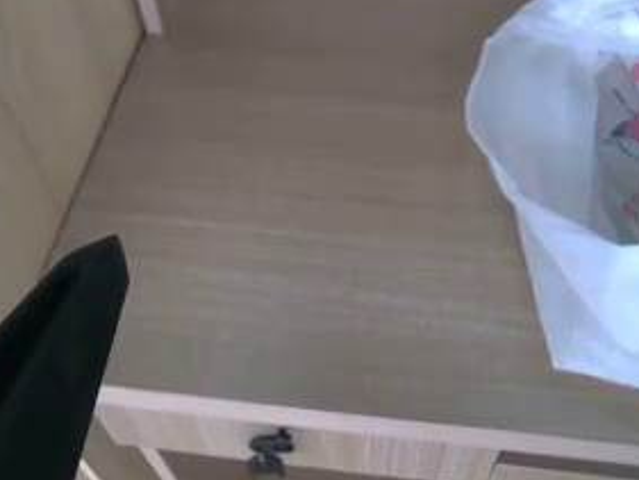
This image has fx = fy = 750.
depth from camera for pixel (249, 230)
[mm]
About 529 mm
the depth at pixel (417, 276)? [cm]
About 50.1 cm
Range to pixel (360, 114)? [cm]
About 59.5 cm
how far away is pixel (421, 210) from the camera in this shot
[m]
About 0.535 m
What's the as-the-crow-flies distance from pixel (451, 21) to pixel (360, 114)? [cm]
About 13.9 cm
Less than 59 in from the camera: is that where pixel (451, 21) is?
Yes
